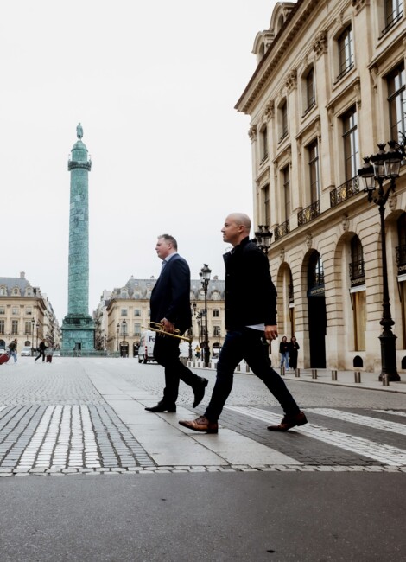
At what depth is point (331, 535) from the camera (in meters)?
2.90

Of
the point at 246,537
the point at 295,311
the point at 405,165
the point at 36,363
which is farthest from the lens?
the point at 36,363

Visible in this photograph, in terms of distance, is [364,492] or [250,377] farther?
[250,377]

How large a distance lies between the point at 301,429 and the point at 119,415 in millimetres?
2419

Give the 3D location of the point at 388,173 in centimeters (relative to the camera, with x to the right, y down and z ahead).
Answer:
(501, -291, 1691)

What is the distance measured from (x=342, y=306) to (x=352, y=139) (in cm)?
726

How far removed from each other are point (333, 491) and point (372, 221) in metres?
21.3

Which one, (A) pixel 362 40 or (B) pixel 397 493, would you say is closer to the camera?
(B) pixel 397 493

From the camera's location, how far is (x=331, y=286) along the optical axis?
27.8 meters

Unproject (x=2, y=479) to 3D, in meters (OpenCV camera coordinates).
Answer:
(-1.29, 1.27, 4.02)

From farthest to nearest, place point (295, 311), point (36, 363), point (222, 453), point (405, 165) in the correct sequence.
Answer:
1. point (36, 363)
2. point (295, 311)
3. point (405, 165)
4. point (222, 453)

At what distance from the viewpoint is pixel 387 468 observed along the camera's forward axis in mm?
4492

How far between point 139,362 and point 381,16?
3182 cm

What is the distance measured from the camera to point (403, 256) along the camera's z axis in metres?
22.9

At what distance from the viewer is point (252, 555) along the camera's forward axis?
2.63 metres

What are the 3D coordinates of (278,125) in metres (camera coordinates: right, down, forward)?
(4.36, -8.94, 36.09)

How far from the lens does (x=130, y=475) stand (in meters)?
4.10

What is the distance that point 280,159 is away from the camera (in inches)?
1403

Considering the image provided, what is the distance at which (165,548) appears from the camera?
8.84 feet

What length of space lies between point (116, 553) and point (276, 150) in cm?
3487

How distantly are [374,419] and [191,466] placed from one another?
415cm

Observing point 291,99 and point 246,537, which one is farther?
point 291,99

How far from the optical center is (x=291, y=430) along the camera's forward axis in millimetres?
6441
